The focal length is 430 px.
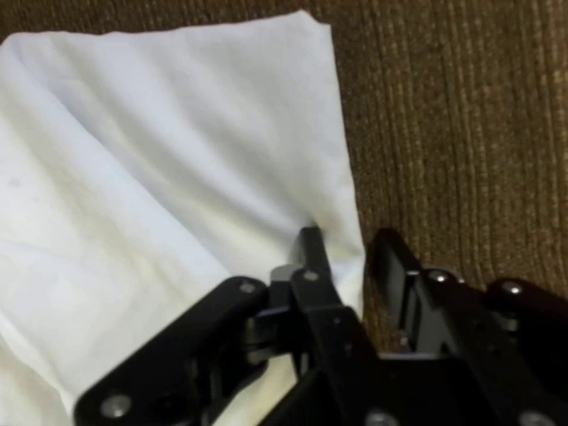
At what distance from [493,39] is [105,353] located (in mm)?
182

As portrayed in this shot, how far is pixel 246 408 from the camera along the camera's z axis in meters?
0.170

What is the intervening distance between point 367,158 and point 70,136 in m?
0.117

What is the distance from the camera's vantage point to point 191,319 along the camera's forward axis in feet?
0.345

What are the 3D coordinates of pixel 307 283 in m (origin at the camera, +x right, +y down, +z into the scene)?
(0.007, 0.020, 0.124)

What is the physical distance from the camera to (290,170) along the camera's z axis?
0.160m

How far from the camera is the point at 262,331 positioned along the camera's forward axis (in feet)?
0.387

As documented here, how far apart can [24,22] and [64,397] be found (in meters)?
0.171

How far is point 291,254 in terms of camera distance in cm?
16.4

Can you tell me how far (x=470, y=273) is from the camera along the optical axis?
0.157 meters

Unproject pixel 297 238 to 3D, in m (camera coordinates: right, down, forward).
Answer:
(0.005, 0.010, 0.164)

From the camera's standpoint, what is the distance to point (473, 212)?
0.510 feet

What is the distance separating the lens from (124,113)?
169mm

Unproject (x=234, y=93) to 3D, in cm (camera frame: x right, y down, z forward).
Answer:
(-1.9, -4.5, 16.2)

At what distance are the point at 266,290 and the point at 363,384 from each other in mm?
51

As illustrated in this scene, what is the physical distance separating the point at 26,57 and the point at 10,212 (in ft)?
0.210

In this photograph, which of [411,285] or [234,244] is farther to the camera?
[234,244]

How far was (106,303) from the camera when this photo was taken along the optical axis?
0.169 m

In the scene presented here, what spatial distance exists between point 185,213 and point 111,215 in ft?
0.094

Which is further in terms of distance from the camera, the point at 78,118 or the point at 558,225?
the point at 78,118
